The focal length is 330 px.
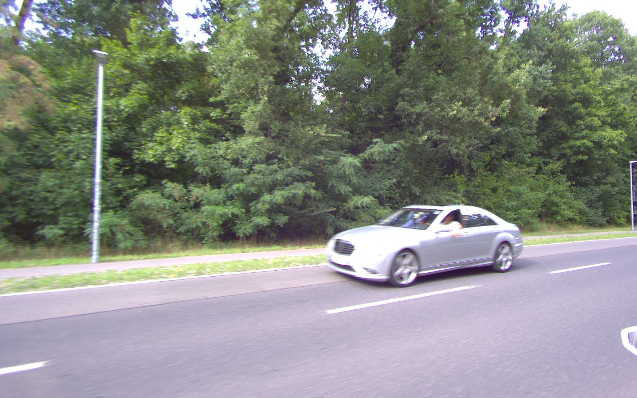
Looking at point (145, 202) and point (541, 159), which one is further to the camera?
point (541, 159)

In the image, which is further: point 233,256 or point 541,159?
point 541,159

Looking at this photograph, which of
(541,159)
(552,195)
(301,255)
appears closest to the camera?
(301,255)

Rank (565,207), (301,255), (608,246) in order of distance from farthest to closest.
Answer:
(565,207) > (608,246) > (301,255)

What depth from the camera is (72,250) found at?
10423 mm

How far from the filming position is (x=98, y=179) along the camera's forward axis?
1045cm

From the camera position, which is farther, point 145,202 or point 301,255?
point 145,202

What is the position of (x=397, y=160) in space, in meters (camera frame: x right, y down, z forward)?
(4.06, -2.07, 17.29)

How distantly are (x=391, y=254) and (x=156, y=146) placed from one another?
1010 cm

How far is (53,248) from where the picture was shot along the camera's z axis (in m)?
10.3

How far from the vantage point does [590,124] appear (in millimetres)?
26176

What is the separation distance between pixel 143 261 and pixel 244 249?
3.31 m

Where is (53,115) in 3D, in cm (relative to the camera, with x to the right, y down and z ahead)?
(-1002, -310, 1226)

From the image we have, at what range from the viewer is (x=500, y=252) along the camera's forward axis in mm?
7483

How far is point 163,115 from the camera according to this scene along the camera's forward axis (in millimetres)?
13181

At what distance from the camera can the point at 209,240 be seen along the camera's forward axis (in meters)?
12.7

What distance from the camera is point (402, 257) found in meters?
6.27

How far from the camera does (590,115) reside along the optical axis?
86.1ft

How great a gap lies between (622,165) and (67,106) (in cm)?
4564

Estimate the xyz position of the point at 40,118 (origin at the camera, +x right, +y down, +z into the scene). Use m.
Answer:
(-10.58, -2.99, 12.32)

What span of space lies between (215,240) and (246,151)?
11.6 feet

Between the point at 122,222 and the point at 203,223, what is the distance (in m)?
3.19

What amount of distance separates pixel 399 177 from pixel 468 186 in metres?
7.32
